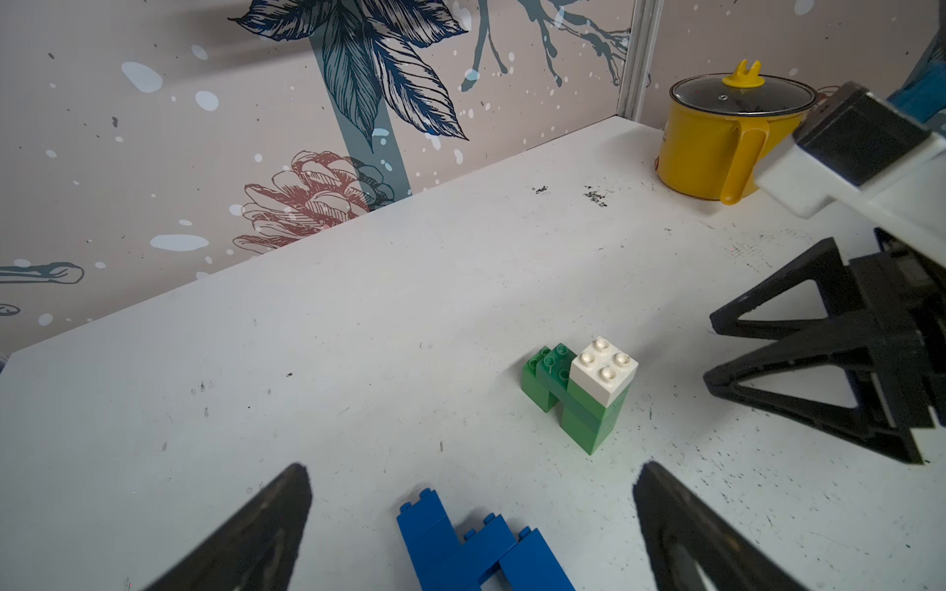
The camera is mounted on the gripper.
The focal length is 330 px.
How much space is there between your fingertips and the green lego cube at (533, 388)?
22.0 centimeters.

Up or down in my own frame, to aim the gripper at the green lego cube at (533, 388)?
Down.

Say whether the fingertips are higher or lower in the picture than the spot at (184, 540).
Higher.

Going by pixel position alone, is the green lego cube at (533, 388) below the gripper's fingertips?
No.

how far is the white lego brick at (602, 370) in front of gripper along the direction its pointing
11.2 centimeters.

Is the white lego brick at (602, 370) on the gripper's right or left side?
Right.

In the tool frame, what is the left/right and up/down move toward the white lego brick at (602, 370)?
Right by 8.8 centimeters; down by 5.8 centimeters.

